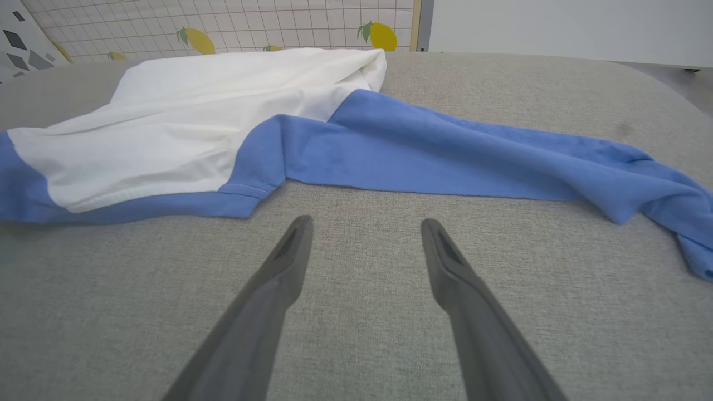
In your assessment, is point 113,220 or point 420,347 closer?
point 420,347

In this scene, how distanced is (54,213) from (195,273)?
0.12 meters

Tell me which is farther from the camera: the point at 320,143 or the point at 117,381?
the point at 320,143

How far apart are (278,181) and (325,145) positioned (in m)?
0.05

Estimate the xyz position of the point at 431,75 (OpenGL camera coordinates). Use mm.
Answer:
(89, 148, -327)

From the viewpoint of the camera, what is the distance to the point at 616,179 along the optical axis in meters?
0.18

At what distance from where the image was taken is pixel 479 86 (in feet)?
1.00

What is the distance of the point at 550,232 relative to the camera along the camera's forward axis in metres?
0.18

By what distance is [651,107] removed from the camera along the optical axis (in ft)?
0.92

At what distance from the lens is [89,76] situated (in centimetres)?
37.6

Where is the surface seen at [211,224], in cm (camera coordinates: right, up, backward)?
(-10.5, -1.8, -19.8)

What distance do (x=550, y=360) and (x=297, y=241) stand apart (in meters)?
0.15

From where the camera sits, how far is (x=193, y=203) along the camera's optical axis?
0.20 metres

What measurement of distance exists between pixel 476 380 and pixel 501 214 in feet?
0.50

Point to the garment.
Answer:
[183, 128]

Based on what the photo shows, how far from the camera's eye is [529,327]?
152 millimetres

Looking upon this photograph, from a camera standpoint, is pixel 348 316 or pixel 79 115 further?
pixel 79 115

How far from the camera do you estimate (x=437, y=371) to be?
0.14 m
